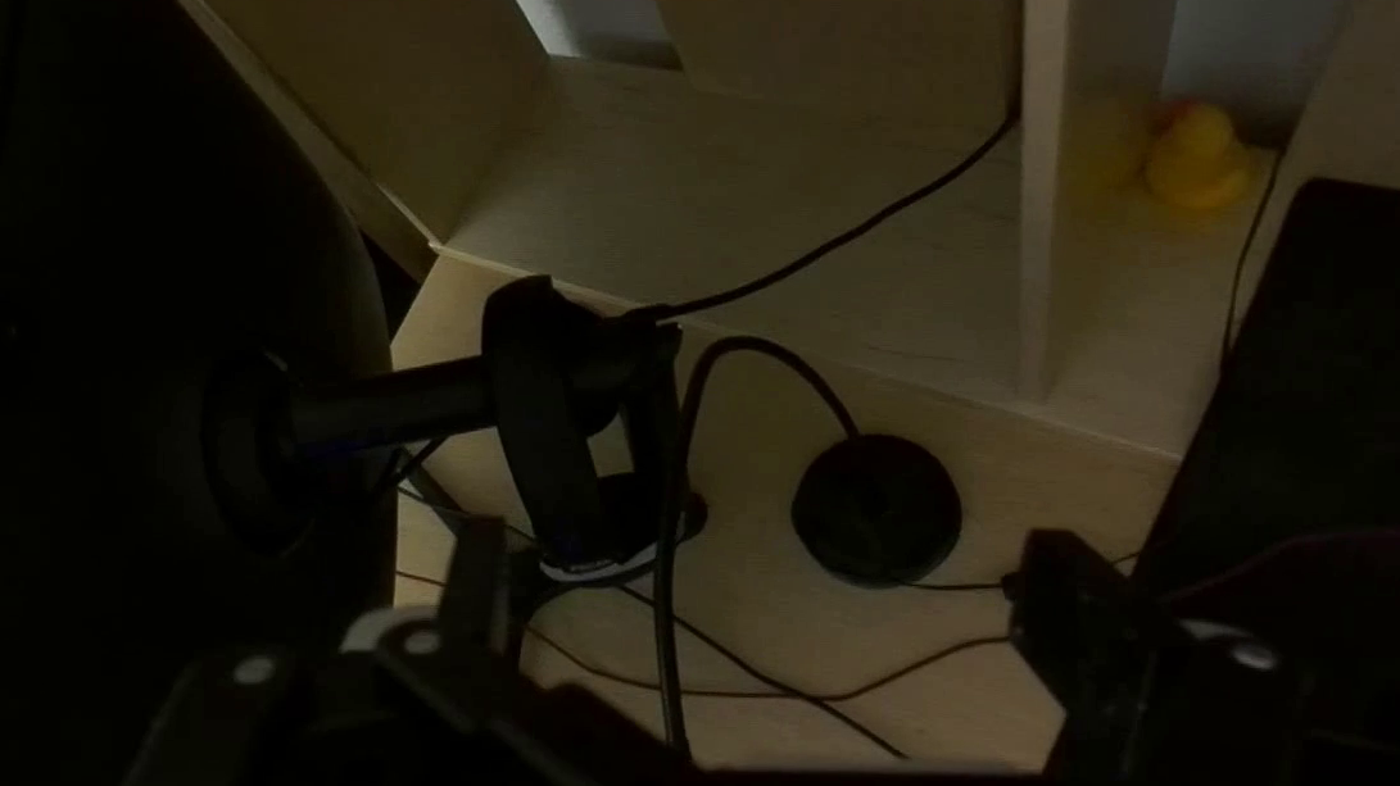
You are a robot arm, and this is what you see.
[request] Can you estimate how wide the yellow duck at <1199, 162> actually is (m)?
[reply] 0.071 metres
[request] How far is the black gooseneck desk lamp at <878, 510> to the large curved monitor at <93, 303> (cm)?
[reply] 54.0 centimetres
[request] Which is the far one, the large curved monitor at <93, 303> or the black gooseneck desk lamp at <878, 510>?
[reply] the black gooseneck desk lamp
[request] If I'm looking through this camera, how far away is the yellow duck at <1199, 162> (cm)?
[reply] 69.5 centimetres
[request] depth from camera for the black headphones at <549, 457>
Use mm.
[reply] 530 millimetres
